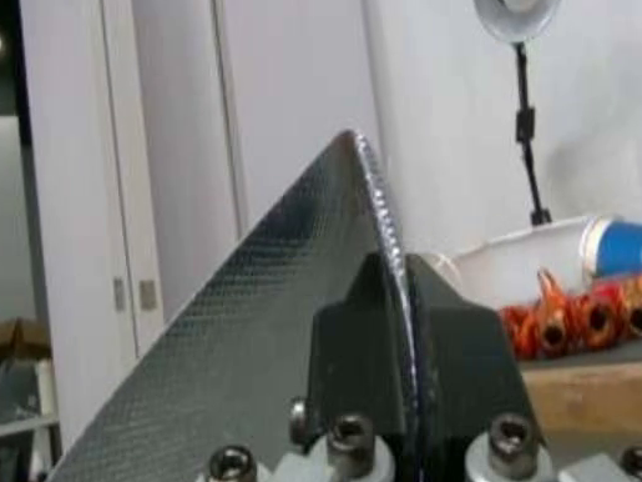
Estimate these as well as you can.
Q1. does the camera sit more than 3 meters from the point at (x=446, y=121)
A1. No

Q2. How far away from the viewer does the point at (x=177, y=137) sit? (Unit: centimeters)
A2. ~145.0 centimeters

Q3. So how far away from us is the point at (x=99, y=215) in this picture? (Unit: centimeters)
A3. ~118.6 centimeters

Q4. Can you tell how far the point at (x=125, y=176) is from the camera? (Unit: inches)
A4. ~46.3 inches

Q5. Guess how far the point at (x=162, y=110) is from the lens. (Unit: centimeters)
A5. ~145.5 centimeters

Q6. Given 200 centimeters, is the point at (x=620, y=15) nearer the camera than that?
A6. Yes

